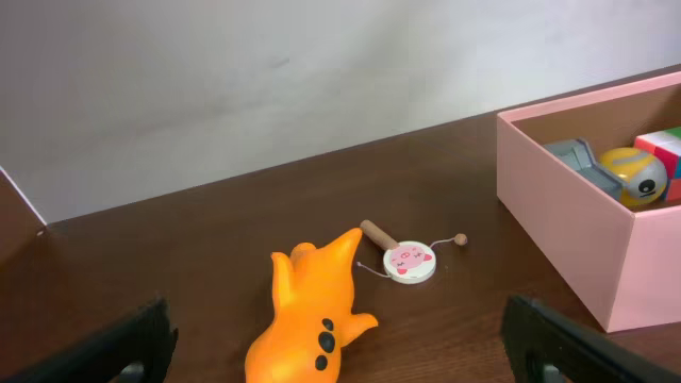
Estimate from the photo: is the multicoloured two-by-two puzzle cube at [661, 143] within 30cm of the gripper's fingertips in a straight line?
no

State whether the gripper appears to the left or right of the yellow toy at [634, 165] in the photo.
left

